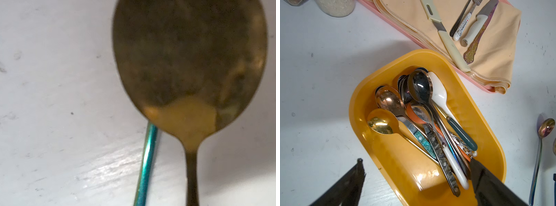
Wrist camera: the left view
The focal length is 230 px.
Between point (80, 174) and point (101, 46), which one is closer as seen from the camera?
point (101, 46)

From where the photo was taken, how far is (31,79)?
0.107 m

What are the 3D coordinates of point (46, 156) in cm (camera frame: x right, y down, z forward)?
(-4.0, 2.3, 11.8)

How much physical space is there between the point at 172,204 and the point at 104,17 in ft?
0.277

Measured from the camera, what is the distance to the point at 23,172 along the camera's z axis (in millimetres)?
124

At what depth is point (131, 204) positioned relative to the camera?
0.118m

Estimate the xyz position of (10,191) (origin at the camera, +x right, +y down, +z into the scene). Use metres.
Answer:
(-0.061, 0.041, 0.130)

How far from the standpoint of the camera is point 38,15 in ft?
0.319

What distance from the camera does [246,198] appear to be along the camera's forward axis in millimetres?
102

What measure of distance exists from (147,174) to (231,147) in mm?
41

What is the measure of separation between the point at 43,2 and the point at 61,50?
1.7 cm

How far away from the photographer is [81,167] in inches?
4.58

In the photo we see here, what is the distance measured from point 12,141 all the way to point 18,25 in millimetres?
49

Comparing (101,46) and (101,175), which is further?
(101,175)

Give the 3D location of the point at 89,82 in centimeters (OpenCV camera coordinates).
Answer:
(-1.8, -0.8, 10.1)

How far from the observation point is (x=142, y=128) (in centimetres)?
10.3

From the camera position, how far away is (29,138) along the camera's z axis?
11.7cm

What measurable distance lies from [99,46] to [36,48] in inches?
0.99

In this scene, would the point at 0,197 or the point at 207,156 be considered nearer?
the point at 207,156

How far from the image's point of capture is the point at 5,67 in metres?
0.108
